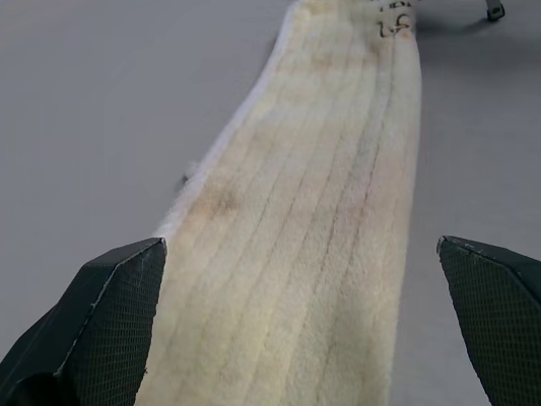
farther from camera (the surface at column 241, row 251 vs the surface at column 124, row 301)	The surface at column 241, row 251.
camera proximity the surface at column 251, row 272 vs the surface at column 377, row 66	The surface at column 251, row 272.
depth at the surface at column 226, row 206	197 mm.
Euclidean distance the surface at column 226, row 206 to the surface at column 124, row 301	124 mm.
